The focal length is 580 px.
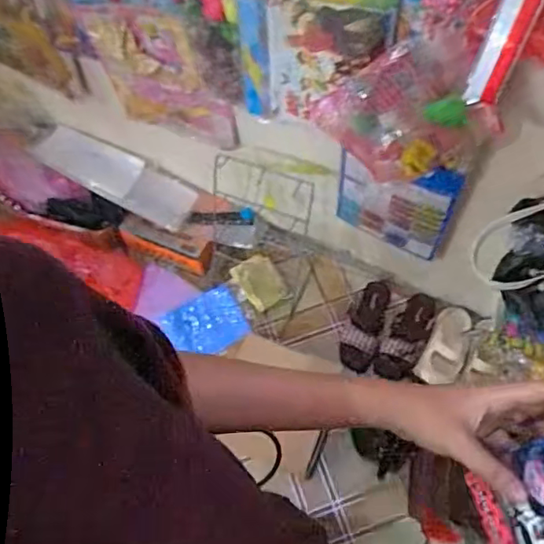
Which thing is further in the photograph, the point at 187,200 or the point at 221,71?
the point at 187,200

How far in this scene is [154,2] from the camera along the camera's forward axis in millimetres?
1102

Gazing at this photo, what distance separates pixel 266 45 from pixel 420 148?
12.07 inches

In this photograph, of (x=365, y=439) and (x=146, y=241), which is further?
(x=146, y=241)

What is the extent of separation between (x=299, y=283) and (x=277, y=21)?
0.89 m

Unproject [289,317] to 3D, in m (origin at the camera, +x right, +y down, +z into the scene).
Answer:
(0.048, 0.123, 1.586)

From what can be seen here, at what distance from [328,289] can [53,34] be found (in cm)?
95.7

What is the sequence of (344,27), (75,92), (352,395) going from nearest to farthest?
(352,395) → (344,27) → (75,92)

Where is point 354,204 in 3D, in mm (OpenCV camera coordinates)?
(190, -156, 1350)

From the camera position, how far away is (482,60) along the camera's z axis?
646 millimetres

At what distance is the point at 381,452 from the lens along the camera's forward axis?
1354mm

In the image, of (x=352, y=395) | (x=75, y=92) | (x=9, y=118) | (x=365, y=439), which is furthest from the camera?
(x=9, y=118)

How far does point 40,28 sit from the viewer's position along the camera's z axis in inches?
52.99

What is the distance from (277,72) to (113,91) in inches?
22.36

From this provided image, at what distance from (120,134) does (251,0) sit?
2.552 ft

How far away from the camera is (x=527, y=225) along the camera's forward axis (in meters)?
0.99

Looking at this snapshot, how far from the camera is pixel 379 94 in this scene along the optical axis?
915 mm

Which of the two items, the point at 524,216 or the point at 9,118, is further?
the point at 9,118

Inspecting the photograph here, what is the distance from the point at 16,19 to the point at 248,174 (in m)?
0.66

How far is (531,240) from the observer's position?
1.00 metres

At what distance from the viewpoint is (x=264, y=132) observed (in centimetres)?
130.1

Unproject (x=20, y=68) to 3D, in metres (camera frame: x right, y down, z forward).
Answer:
(-0.660, -0.536, 1.533)

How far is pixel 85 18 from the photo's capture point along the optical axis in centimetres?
118.8
